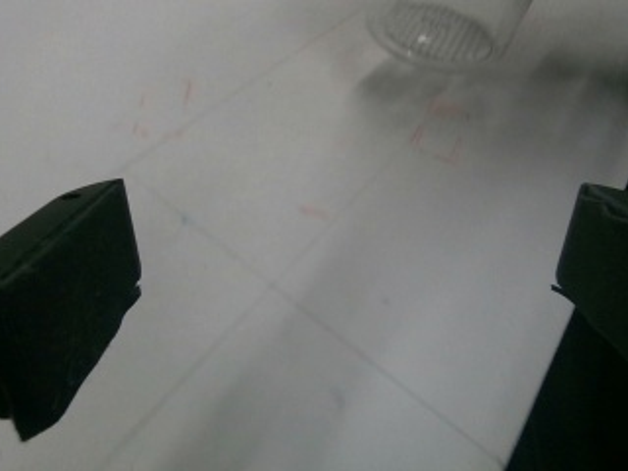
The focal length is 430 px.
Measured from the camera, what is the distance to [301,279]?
181 mm

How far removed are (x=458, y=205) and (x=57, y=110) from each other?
0.207 meters

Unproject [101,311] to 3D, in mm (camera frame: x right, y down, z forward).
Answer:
(-37, 13, 74)

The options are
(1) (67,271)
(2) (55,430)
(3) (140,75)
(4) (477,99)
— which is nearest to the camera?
(1) (67,271)

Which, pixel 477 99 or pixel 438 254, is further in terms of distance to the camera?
pixel 477 99

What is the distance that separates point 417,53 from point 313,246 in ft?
0.542

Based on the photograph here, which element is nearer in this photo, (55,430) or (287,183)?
(55,430)

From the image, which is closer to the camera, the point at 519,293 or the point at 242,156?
the point at 519,293

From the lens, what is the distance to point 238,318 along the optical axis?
0.168 m

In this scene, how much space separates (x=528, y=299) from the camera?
18.8cm

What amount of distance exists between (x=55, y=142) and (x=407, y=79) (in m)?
0.197

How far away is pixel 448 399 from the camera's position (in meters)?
0.161

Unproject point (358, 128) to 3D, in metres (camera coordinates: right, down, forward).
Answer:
(0.024, -0.059, 0.233)

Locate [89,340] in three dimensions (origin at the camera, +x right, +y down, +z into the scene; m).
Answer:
(-0.037, 0.018, 0.071)

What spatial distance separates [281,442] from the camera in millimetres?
146

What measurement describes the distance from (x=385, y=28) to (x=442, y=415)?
0.245 metres

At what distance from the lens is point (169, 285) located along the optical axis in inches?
6.79

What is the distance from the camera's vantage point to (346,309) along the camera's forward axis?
17.6 centimetres

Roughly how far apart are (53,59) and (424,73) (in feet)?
0.707

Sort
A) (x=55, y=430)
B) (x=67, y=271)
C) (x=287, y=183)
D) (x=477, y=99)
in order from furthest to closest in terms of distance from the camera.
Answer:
1. (x=477, y=99)
2. (x=287, y=183)
3. (x=55, y=430)
4. (x=67, y=271)

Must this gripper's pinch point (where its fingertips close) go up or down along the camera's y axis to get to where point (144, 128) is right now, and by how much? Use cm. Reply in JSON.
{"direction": "up", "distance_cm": 4.9}

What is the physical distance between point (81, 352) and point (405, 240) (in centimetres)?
15.2

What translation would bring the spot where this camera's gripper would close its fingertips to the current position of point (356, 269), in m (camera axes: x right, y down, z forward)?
(0.012, 0.020, 0.079)

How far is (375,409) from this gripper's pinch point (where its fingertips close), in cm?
8.5

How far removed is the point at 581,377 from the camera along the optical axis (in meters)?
0.170

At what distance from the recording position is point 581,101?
272mm

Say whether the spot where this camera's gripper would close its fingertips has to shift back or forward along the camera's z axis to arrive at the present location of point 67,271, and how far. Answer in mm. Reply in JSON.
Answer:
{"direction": "back", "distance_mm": 41}
